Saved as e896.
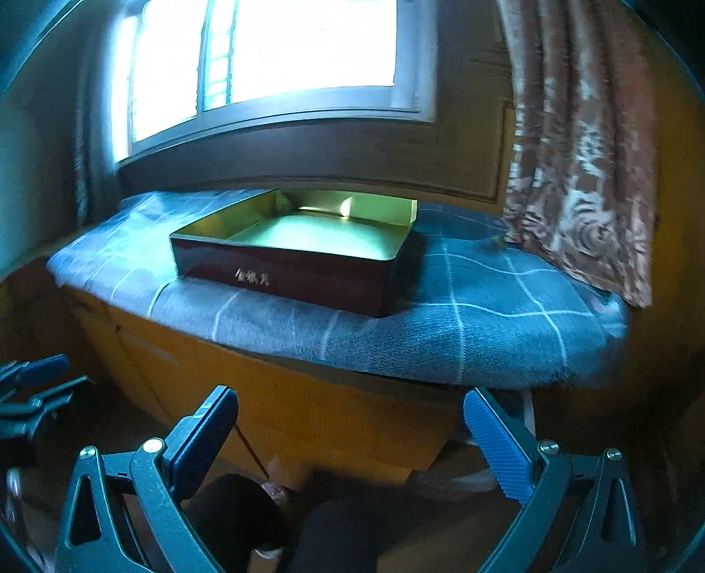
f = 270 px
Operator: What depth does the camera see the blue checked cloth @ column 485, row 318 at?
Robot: 22.7 centimetres
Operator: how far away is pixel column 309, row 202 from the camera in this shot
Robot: 52.6 centimetres
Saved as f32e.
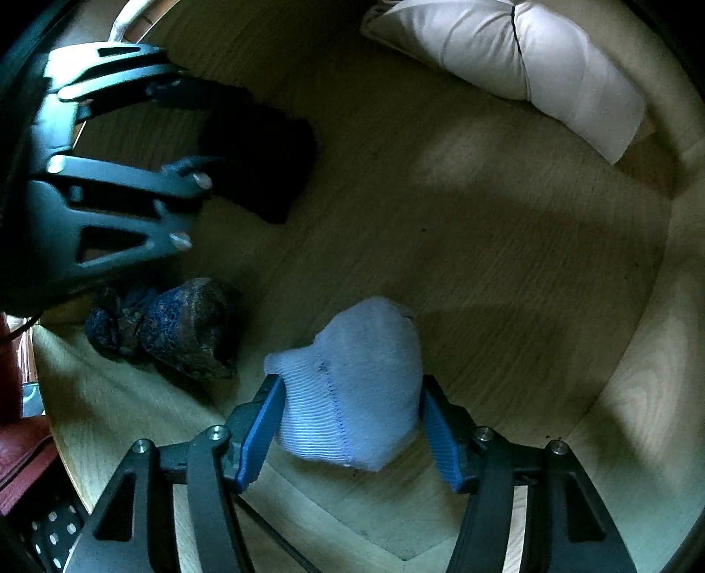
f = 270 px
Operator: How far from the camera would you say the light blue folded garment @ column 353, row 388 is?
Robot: 9.9 centimetres
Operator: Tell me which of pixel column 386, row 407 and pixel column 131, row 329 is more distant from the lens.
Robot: pixel column 131, row 329
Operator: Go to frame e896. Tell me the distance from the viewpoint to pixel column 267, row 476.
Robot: 64.0 centimetres
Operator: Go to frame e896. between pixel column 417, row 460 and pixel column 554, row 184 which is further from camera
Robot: pixel column 554, row 184
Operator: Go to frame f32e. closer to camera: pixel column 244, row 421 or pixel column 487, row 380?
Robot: pixel column 244, row 421
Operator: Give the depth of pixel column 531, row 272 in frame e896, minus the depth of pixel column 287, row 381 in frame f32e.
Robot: 20.2 centimetres
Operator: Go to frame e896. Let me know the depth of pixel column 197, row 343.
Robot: 24.7 centimetres
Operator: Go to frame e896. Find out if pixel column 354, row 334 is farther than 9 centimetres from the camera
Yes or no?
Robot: yes
